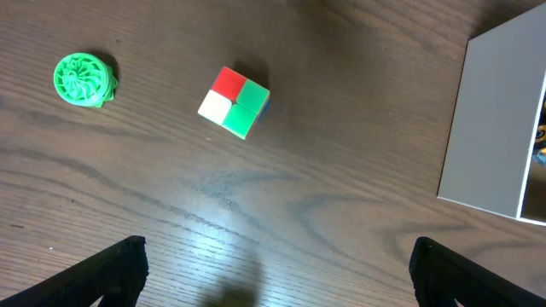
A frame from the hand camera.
viewer distance to the spot at pixel column 75, row 118: 290 mm
the spot at pixel column 108, row 194 depth (from camera): 294 mm
camera depth of the spot at pixel column 235, row 246: 306 mm
the spot at pixel column 131, row 170 to the spot at pixel column 345, row 105 dist: 243 mm
depth reading for the spot at pixel column 336, row 107: 310 mm
the spot at pixel column 101, row 216 depth estimate: 295 mm
